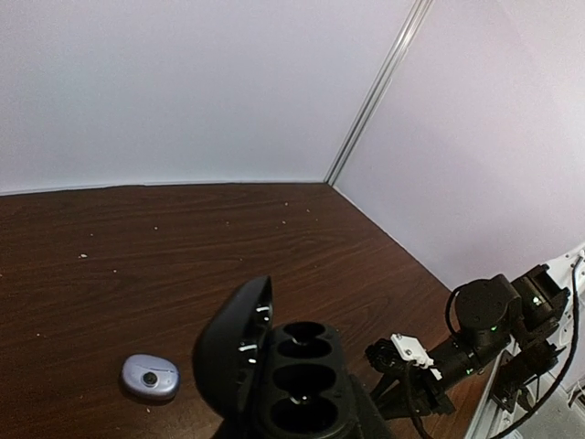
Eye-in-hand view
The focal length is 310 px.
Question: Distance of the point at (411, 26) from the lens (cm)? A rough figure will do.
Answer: Around 76 centimetres.

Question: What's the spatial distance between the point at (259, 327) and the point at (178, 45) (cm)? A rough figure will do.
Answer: The distance is about 55 centimetres.

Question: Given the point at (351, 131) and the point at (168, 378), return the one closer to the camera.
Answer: The point at (168, 378).

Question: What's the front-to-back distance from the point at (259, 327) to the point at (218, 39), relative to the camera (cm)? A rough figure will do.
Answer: 41 centimetres behind.

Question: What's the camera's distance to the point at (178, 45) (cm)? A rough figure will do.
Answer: The depth is 45 centimetres.

